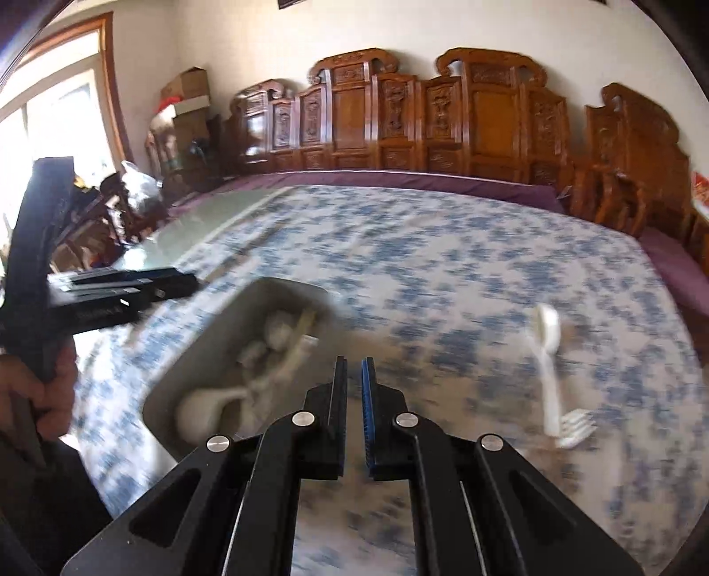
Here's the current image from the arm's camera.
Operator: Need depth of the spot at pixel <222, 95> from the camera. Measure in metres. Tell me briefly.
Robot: Around 1.430 m.
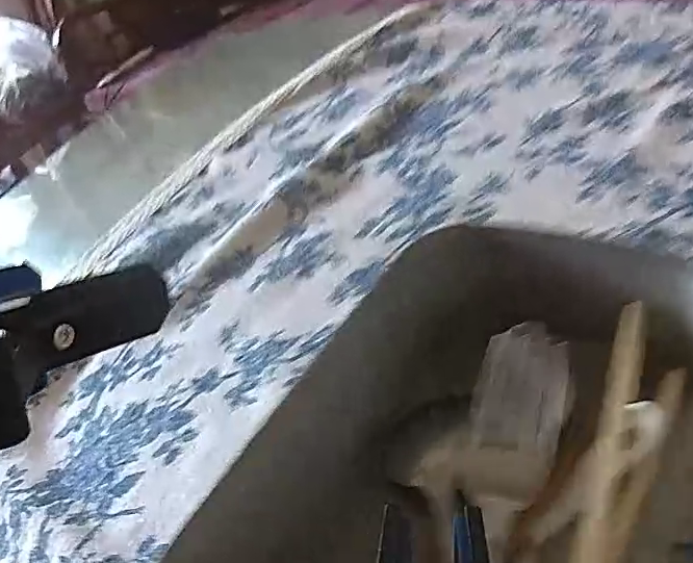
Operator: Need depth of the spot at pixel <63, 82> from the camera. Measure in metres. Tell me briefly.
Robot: Around 1.649 m.
